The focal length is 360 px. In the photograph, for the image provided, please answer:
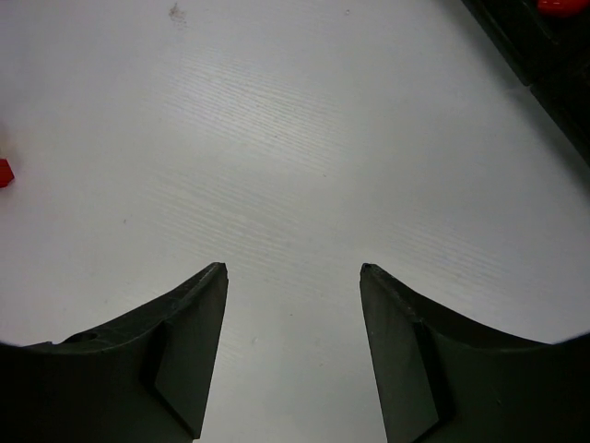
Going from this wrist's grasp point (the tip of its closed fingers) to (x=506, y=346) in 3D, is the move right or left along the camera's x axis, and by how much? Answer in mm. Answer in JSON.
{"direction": "right", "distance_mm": 38}

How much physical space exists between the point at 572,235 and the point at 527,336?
77 mm

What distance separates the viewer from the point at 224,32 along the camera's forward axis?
293mm

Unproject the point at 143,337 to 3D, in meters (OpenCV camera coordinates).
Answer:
(-0.031, 0.024, 0.074)

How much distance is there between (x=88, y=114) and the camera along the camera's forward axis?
0.308 meters

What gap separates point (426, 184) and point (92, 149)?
0.894 feet

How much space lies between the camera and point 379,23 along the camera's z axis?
0.905 ft

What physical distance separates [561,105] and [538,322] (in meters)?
0.146

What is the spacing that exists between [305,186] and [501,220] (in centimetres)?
14.3

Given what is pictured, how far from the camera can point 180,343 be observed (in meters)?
0.092

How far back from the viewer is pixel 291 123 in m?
0.282

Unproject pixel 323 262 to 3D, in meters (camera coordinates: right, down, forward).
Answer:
(0.024, 0.032, 0.275)

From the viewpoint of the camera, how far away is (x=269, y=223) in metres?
0.282

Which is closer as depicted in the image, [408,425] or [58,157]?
[408,425]

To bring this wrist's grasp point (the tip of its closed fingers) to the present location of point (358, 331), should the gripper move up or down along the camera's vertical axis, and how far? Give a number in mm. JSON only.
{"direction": "down", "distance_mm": 62}

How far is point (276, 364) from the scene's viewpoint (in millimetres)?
277

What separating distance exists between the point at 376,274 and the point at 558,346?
0.280 ft

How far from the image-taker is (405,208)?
0.879ft

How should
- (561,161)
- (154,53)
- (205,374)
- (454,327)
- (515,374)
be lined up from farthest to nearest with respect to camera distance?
1. (154,53)
2. (561,161)
3. (205,374)
4. (454,327)
5. (515,374)

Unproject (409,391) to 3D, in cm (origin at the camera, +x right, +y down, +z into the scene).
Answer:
(2.8, 4.0, 8.4)

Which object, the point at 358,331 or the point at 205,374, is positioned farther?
the point at 358,331

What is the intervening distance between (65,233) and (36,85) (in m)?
0.135

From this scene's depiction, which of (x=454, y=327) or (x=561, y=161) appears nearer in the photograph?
(x=454, y=327)

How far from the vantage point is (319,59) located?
28.1cm

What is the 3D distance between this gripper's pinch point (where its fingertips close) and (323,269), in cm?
12.9

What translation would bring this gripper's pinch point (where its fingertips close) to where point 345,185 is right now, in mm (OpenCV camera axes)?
(40, -46, 126)

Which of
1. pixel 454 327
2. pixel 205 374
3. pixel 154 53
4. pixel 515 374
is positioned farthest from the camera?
pixel 154 53
